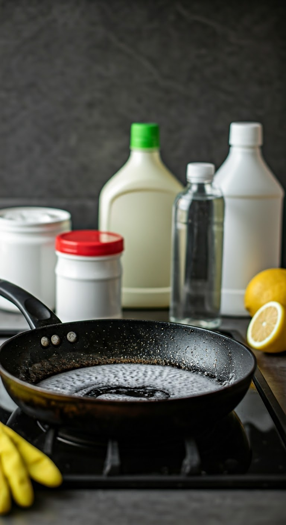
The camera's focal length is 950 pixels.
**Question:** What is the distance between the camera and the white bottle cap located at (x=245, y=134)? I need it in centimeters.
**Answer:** roughly 122 cm

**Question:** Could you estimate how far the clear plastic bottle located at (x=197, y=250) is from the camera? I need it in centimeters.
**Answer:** roughly 124 cm

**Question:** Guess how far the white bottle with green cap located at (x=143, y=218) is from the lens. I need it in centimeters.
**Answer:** roughly 126 cm

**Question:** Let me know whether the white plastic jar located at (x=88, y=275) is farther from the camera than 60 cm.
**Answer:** yes

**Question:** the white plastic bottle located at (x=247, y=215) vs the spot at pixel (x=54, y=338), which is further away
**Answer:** the white plastic bottle located at (x=247, y=215)

